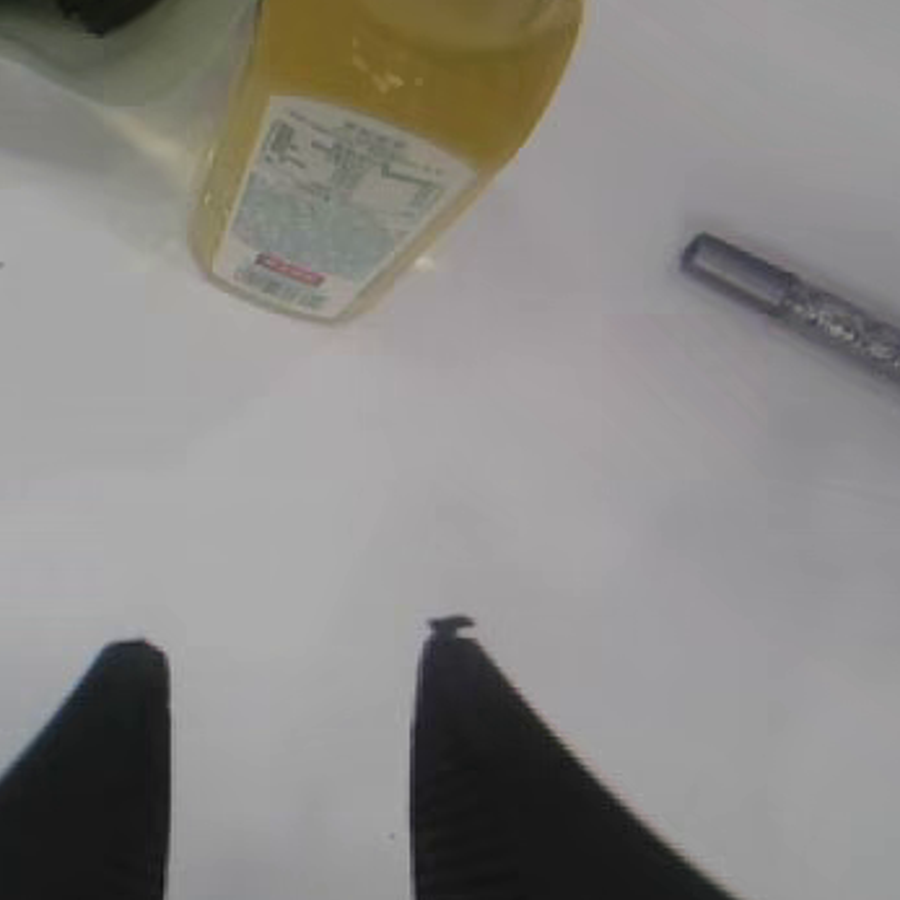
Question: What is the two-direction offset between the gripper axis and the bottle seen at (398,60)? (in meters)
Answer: Right by 0.020 m, up by 0.047 m.

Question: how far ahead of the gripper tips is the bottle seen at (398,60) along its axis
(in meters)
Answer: 0.135 m.

